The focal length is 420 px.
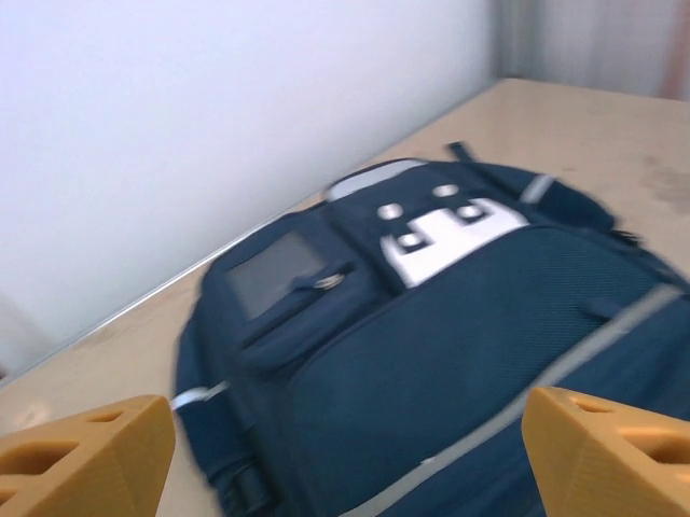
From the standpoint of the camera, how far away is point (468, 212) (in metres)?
0.352

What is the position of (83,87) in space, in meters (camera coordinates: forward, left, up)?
(0.452, 0.280, 0.183)

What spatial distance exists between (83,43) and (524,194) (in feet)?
1.570

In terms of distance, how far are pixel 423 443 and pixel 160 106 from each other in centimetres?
47.5

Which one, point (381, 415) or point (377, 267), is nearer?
point (381, 415)

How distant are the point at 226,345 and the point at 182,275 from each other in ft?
0.827

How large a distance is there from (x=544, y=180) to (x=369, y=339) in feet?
0.850

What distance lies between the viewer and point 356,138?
70.4 cm

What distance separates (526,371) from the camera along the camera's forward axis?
24.2cm

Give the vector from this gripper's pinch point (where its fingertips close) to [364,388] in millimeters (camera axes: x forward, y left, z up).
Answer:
(166, -14, -48)

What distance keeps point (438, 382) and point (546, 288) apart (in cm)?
9.5

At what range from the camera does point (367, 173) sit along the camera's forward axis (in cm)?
44.8

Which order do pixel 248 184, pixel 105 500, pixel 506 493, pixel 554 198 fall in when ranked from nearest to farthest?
pixel 105 500, pixel 506 493, pixel 554 198, pixel 248 184

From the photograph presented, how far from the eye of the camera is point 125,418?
0.256 ft

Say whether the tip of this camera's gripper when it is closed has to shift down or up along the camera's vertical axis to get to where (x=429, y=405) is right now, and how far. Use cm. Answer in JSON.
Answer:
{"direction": "down", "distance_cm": 5.3}

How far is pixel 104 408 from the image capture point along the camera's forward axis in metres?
0.084

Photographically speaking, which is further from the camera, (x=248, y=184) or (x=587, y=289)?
(x=248, y=184)

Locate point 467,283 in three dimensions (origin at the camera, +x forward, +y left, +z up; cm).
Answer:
(28.9, -8.7, -1.9)

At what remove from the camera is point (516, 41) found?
76.8 centimetres

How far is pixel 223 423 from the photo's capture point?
327 millimetres

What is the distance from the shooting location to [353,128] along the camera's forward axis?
69.2cm

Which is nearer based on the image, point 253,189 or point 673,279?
point 673,279

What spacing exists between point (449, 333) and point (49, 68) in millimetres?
470

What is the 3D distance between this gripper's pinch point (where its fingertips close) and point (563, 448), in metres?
0.044

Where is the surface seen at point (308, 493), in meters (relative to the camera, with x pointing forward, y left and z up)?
(0.239, 0.018, -0.136)

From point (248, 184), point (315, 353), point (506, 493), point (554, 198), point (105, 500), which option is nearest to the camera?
point (105, 500)

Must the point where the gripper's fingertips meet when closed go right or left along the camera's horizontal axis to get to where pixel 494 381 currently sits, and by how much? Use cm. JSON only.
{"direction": "right", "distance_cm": 8.8}
